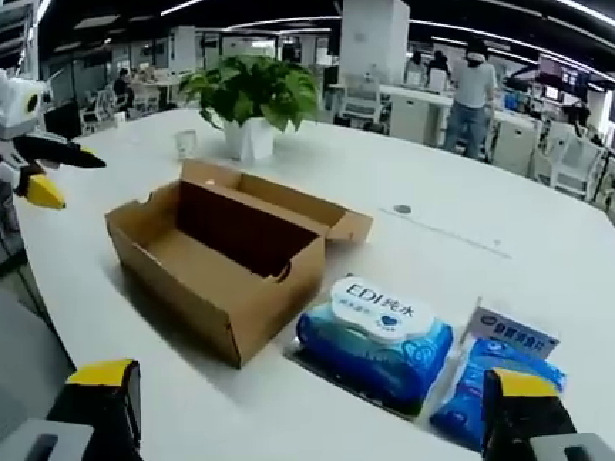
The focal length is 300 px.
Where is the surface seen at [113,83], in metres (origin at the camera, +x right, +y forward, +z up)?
(-3.838, 4.494, 2.893)

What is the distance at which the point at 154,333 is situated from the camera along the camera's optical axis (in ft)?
1.027

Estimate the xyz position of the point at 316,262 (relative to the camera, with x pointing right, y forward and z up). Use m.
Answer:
(0.011, 0.344, -0.037)

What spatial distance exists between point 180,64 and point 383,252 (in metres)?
6.811

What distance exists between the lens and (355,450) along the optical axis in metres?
0.212

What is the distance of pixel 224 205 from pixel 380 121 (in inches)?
128.95

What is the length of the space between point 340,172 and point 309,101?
0.686 feet

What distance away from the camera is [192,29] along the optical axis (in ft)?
16.951

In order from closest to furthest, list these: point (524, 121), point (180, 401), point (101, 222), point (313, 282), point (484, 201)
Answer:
1. point (180, 401)
2. point (313, 282)
3. point (101, 222)
4. point (484, 201)
5. point (524, 121)

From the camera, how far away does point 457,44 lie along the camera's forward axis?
4870 mm

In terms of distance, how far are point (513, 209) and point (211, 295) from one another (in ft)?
2.330

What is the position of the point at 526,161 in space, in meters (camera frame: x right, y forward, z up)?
(2.222, 2.421, 0.704)

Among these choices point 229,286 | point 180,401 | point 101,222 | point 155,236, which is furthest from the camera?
point 101,222

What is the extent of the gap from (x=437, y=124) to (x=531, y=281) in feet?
10.348

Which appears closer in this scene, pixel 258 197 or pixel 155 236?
pixel 155 236

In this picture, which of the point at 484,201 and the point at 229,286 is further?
the point at 484,201

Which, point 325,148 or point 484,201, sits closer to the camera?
point 484,201

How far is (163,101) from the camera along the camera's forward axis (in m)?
4.806

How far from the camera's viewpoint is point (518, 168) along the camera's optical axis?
2.499 metres

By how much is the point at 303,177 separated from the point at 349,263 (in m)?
0.343

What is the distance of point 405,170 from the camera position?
0.806 m

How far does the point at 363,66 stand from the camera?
4.678 m

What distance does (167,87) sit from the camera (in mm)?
4742
